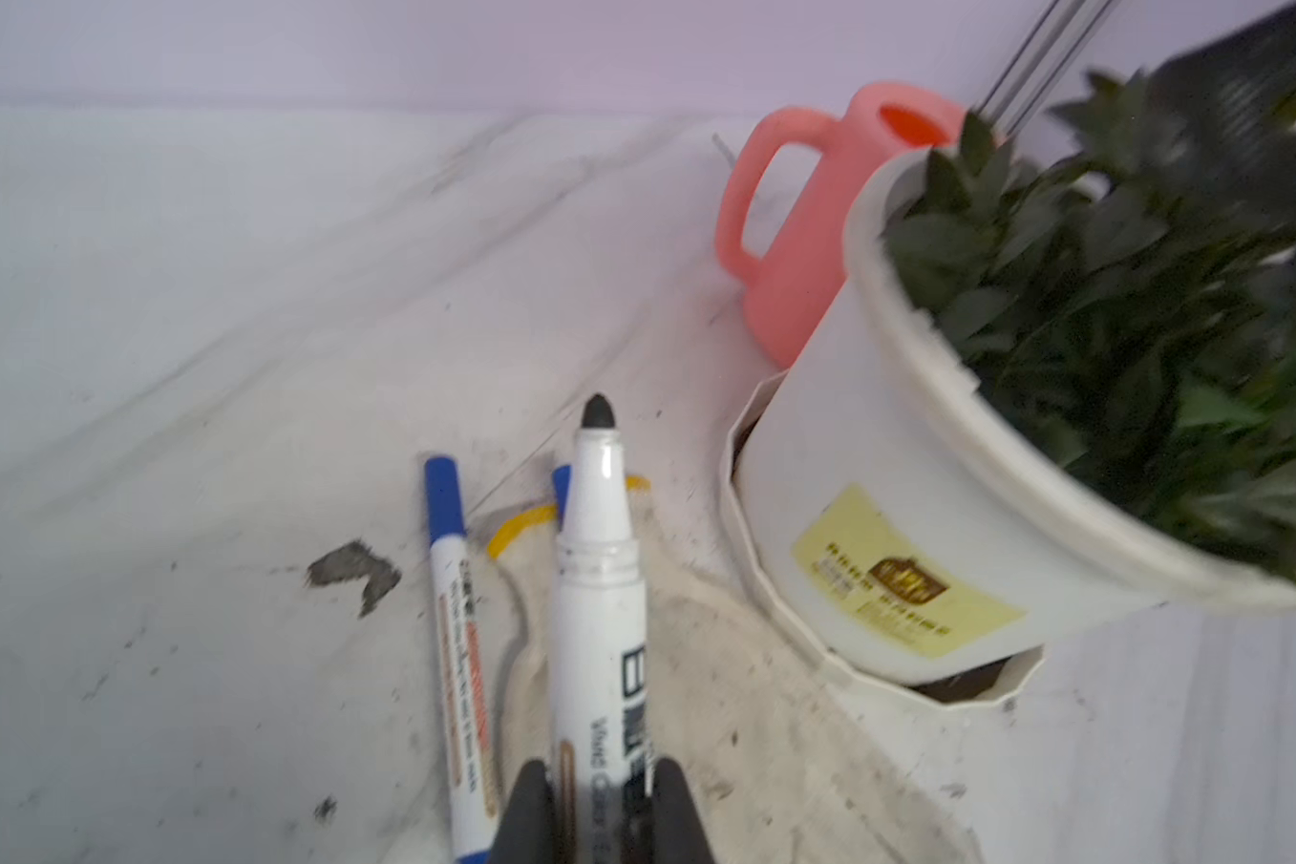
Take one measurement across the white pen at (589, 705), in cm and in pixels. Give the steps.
Physical span ~ 1.2 cm
Endpoints: (550, 706), (645, 704)
Span in the image = sqrt((645 - 550)**2 + (706 - 704)**2) = 95 px
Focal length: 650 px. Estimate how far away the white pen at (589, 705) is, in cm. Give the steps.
Depth = focal length * physical span / span in the image = 650 * 1.2 / 95 = 8.2 cm
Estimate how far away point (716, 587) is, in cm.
26.8
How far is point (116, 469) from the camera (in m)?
0.237
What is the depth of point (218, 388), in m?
0.266
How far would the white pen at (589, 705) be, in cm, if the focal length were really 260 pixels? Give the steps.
Depth = focal length * physical span / span in the image = 260 * 1.2 / 95 = 3.3 cm
